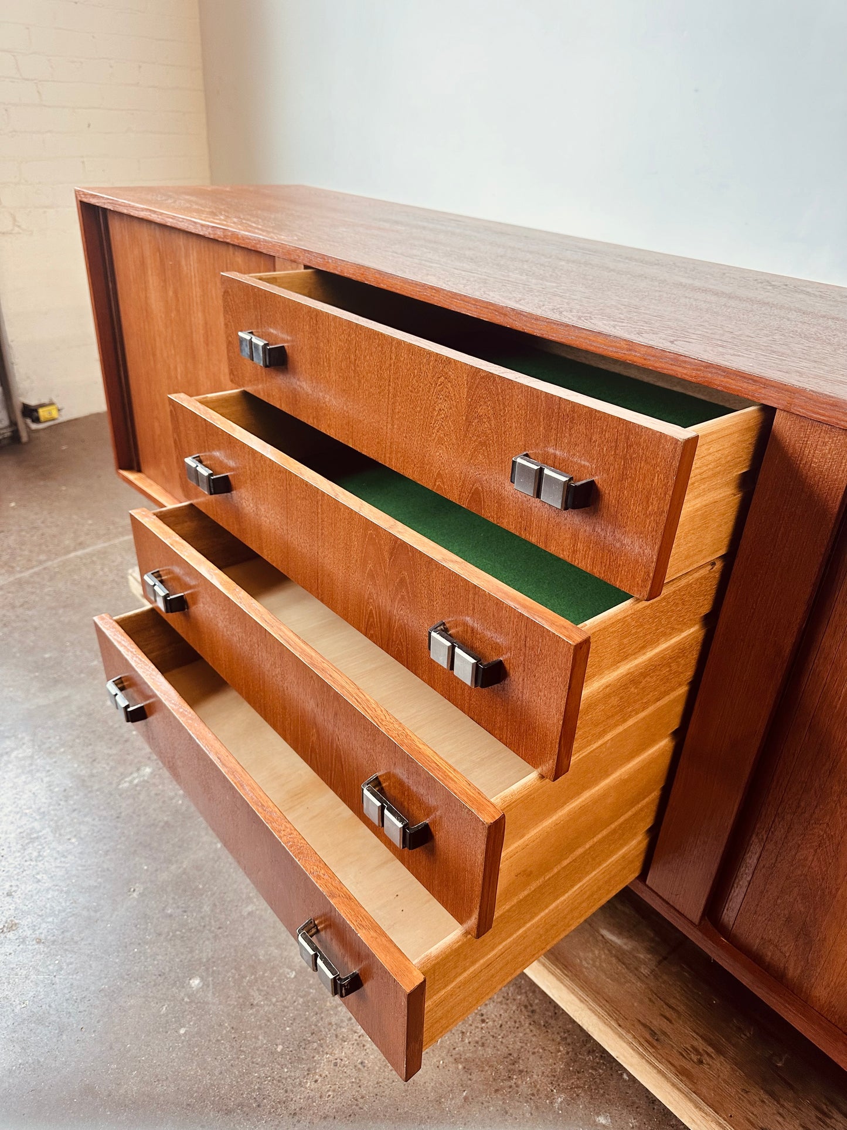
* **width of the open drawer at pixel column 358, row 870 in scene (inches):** 21
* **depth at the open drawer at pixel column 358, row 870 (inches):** 47
